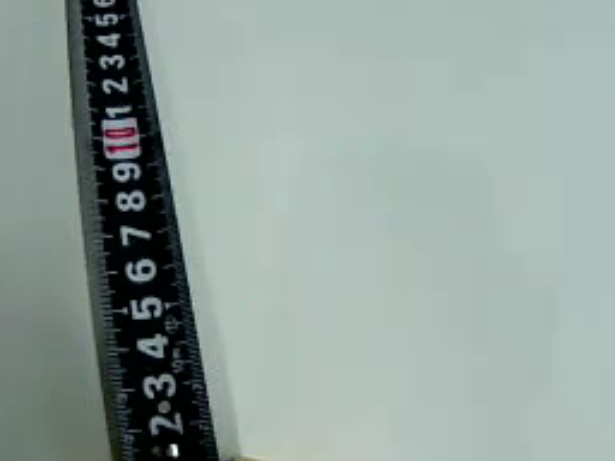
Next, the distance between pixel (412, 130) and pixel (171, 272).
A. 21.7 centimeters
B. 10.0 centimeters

B

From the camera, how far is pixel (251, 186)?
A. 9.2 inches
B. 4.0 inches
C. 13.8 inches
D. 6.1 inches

D

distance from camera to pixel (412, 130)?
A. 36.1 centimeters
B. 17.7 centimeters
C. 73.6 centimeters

B

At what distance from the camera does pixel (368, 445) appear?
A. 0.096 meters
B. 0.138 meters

B

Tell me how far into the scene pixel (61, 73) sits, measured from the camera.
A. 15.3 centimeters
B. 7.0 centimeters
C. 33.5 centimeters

A

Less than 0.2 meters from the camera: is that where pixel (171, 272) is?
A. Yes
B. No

A

